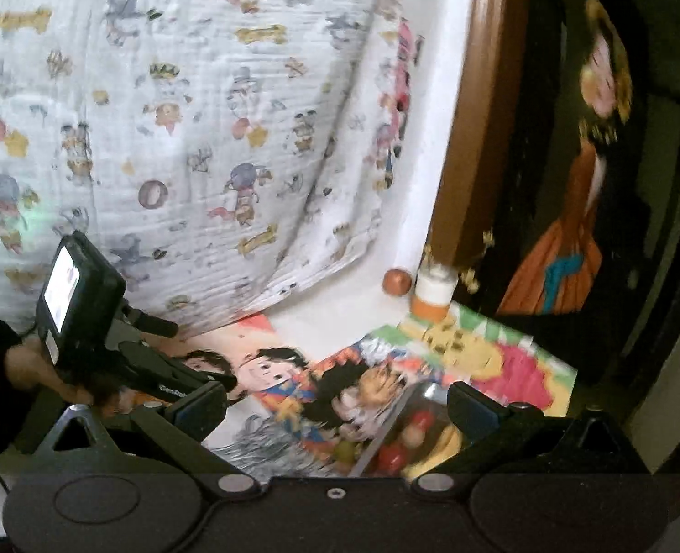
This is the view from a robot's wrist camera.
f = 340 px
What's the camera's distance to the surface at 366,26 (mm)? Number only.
451
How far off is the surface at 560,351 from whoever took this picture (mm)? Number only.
1293
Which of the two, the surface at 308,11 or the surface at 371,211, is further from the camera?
surface at 371,211
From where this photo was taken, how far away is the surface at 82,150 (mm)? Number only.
264
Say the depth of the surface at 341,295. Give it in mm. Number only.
726
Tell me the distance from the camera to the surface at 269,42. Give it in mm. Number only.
363
